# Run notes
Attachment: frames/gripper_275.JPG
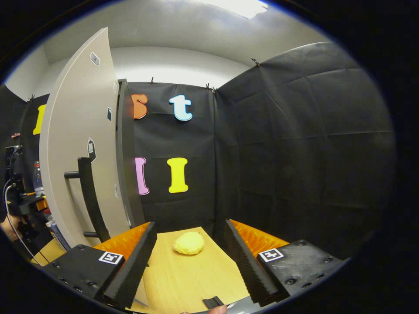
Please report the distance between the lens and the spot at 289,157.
56.8 cm
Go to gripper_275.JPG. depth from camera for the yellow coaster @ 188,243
50.7 cm
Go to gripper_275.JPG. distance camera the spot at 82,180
8.7 cm
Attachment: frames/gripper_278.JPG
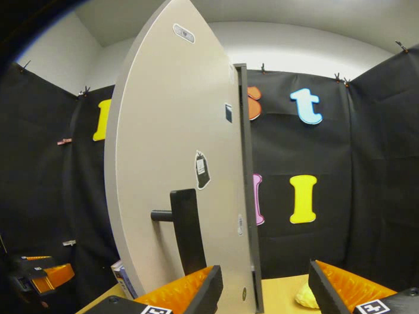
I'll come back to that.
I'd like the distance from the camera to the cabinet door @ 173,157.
18.8 cm
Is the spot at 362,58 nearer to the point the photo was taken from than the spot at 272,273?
No
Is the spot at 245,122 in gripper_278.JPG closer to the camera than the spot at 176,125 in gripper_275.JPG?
Yes
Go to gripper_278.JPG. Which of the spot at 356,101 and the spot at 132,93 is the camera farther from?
The spot at 356,101
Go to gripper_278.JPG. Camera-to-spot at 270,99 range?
92.4 cm
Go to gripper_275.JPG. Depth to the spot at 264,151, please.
69.3 cm
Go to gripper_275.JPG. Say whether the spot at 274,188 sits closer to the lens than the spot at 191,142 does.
Yes
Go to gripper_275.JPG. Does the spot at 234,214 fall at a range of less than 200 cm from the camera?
Yes
